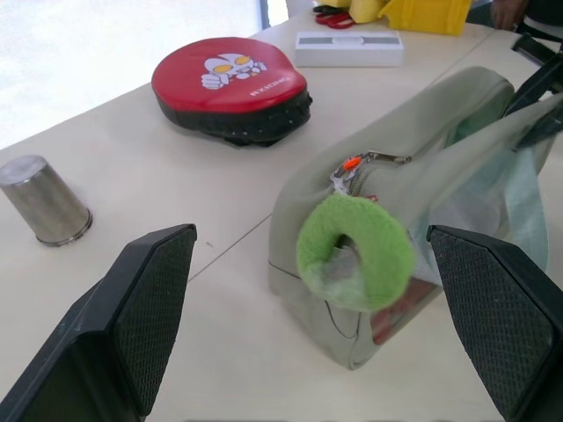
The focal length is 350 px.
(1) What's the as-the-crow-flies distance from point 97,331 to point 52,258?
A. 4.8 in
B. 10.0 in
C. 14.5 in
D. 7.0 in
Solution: C
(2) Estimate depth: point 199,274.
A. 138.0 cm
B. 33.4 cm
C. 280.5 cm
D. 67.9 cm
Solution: B
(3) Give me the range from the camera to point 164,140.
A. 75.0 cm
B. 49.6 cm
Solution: B
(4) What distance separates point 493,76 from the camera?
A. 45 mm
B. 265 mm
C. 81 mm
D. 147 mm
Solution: B
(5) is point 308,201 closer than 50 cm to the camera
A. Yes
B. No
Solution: A
